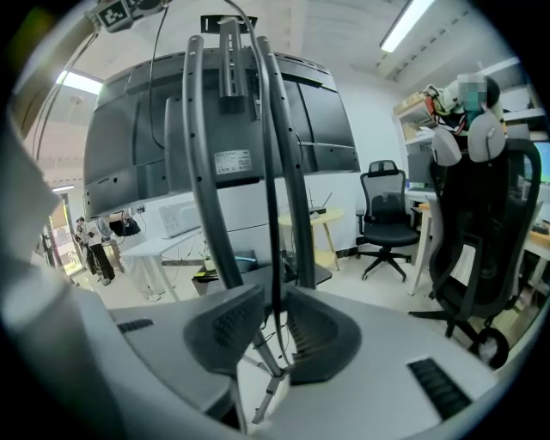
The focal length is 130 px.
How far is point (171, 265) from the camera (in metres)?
1.850

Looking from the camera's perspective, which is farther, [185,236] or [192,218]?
[192,218]

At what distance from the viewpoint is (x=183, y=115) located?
0.202 metres

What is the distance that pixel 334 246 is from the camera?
4.873ft

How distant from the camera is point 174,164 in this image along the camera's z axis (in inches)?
11.15

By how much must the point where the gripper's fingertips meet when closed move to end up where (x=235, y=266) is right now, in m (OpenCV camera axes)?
(-0.083, 0.056, 0.172)

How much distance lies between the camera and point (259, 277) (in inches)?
20.71

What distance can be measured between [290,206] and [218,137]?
27.3 centimetres

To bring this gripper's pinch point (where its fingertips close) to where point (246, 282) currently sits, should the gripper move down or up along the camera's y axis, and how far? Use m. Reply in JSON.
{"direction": "down", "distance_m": 0.210}

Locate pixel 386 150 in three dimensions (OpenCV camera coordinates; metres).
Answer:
(1.608, -0.978, 1.399)

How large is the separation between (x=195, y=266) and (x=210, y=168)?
2.141 m

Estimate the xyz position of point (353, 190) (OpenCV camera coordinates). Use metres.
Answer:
(0.935, -0.336, 1.380)

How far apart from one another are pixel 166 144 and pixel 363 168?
1888 mm

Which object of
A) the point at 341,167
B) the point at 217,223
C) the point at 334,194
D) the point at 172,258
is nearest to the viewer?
the point at 217,223

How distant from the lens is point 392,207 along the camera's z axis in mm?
1155

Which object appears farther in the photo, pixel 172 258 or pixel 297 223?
pixel 172 258

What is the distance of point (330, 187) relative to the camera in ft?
4.254

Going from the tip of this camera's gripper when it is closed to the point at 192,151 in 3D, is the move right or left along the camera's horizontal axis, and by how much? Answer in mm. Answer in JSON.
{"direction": "left", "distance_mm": 155}

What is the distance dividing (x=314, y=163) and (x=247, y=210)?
2.700ft

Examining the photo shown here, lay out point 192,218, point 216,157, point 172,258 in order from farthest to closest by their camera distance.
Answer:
point 172,258 > point 192,218 > point 216,157

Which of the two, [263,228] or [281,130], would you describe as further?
[263,228]

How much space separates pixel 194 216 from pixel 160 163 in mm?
906

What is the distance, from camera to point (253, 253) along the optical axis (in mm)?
1118

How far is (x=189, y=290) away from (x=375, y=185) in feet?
8.269

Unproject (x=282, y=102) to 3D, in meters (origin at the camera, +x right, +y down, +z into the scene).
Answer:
(0.019, -0.286, 0.257)

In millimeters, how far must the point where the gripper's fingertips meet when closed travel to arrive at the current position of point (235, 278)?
209

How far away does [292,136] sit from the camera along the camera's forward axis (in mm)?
277
